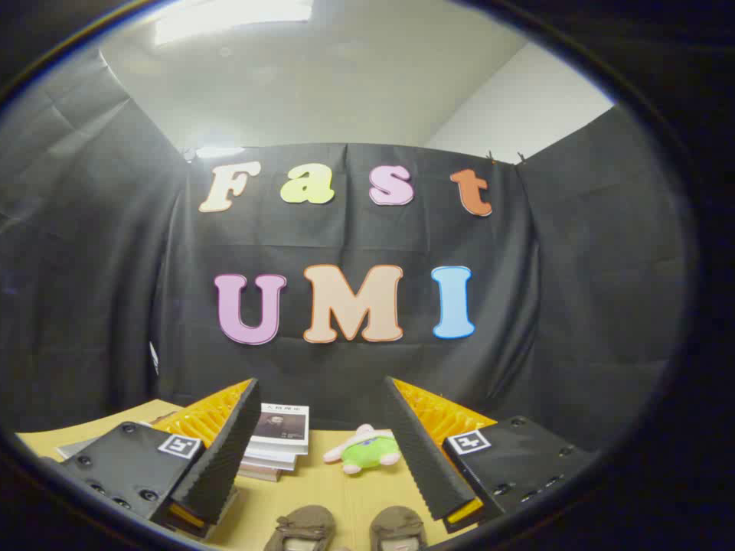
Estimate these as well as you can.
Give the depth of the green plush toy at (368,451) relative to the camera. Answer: 437 mm
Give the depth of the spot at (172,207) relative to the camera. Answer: 950 mm
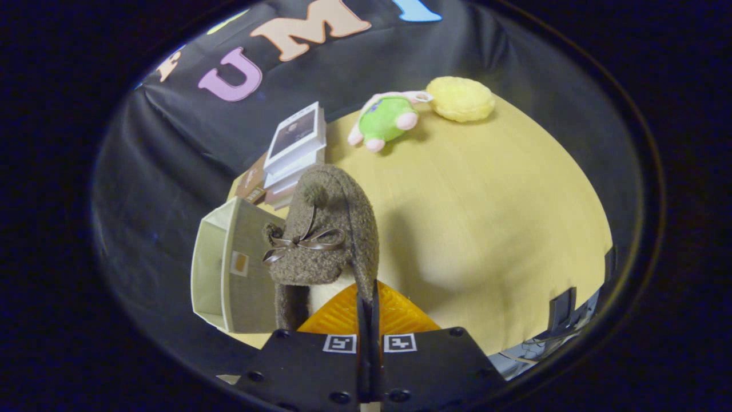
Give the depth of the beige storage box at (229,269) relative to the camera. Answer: 210 mm
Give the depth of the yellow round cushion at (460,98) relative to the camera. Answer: 298 mm
